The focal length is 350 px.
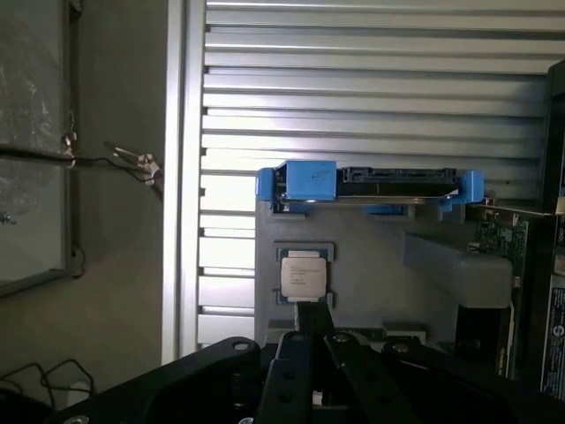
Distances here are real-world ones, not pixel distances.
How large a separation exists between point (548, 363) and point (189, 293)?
13.83 inches

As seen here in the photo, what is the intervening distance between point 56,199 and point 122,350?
1.834ft

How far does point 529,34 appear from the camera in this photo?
327 millimetres

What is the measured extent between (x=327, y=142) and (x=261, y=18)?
0.137 metres

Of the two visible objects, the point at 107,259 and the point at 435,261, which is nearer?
the point at 435,261

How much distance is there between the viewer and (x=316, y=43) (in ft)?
1.102

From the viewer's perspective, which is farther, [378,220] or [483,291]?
[378,220]

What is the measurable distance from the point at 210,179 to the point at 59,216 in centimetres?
97.2

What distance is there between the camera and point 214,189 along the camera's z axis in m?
0.347

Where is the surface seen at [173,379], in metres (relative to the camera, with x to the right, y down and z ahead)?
(-0.027, 0.041, 0.087)

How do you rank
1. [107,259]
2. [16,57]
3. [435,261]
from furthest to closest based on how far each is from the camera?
[107,259] → [16,57] → [435,261]

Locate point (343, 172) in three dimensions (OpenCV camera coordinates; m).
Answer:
(0.033, -0.023, 0.187)

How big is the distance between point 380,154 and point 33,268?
1.157 metres

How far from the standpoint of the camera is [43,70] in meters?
1.034

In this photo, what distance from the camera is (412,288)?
0.334m

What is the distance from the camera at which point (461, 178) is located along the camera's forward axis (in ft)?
0.604

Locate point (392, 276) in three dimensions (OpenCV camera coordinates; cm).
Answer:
(10.7, 5.8, 33.5)

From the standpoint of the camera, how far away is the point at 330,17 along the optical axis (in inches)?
13.16

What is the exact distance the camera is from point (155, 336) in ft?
3.928

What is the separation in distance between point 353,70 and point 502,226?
19.4 cm

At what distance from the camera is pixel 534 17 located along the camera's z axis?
1.071ft

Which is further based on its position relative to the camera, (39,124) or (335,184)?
(39,124)

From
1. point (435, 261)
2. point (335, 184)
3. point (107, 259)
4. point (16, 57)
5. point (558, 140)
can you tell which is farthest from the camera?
point (107, 259)
